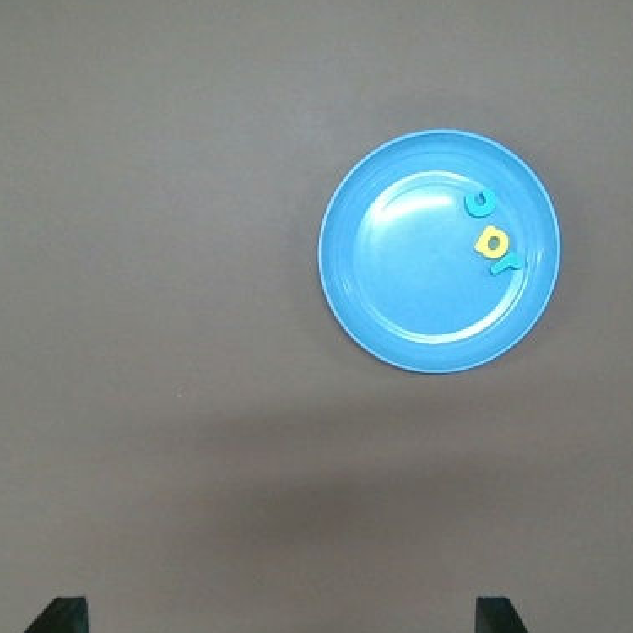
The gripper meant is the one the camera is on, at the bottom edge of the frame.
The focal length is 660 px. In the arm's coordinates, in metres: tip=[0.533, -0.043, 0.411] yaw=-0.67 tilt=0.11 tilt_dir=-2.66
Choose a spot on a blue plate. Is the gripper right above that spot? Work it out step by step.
Blue plate: pixel (439, 250)
Going straight down, the gripper lands at: (335, 345)
Gap right in the image ≈ 0.090 m
Gap up in the image ≈ 0.080 m
Image right, in the arm's axes = (cos(yaw), sin(yaw)) = (cos(-0.67), sin(-0.67)) = (0.784, -0.621)
Image up, in the arm's axes = (-sin(yaw), cos(yaw)) = (0.621, 0.784)
Move = gap right * image right + gap up * image up = 0.090 * (0.784, -0.621) + 0.080 * (0.621, 0.784) = (0.120, 0.007) m
Goal = tip + move = (0.533, -0.043) + (0.120, 0.007) = (0.653, -0.036) m
Length of the move = sqrt(0.120^2 + 0.007^2) = 0.120 m
Lined up (within 0.02 m)? 0.120 >= 0.02, so no
